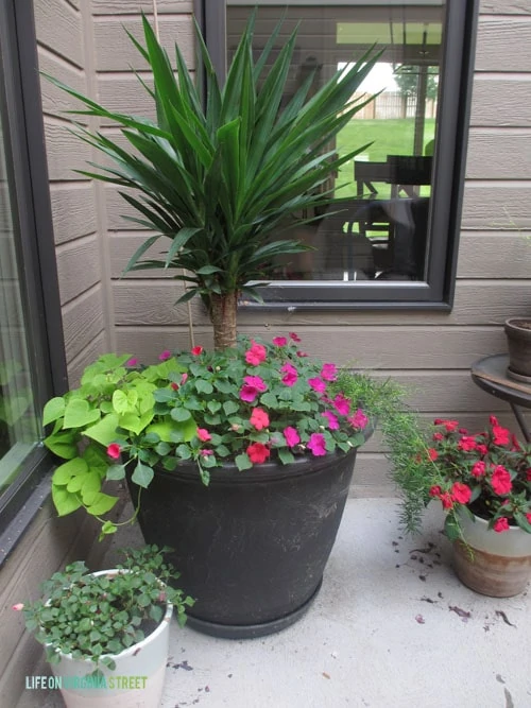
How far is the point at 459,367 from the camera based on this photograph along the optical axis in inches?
92.8

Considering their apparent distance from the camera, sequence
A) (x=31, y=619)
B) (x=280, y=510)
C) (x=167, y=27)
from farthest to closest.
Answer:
(x=167, y=27)
(x=280, y=510)
(x=31, y=619)

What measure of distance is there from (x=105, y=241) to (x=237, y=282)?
2.38ft

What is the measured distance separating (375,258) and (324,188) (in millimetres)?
352

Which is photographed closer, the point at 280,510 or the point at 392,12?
the point at 280,510

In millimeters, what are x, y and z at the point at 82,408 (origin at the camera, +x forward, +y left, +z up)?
(1510, 472, -140)

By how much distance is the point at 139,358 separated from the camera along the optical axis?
91.0 inches

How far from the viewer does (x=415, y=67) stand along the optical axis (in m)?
2.24

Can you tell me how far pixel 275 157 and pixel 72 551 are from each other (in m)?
1.31

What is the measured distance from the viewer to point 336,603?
6.03ft

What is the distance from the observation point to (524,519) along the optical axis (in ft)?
5.55

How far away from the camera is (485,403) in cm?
239

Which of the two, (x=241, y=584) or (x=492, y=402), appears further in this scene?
(x=492, y=402)

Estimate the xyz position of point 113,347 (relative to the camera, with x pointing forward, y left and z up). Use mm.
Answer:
(2289, 596, 25)

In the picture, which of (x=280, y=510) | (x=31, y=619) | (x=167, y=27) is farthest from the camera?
(x=167, y=27)

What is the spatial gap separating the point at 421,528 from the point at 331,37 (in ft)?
6.24

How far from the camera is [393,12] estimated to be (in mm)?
2217

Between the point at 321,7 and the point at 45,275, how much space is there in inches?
58.0

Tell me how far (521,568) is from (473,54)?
67.5 inches

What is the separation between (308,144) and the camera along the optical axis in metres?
1.54

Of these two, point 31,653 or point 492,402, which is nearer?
point 31,653

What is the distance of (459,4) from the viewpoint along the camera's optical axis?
203 cm

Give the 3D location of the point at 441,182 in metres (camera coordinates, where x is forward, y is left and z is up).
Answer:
(2.19, -0.66, 0.64)
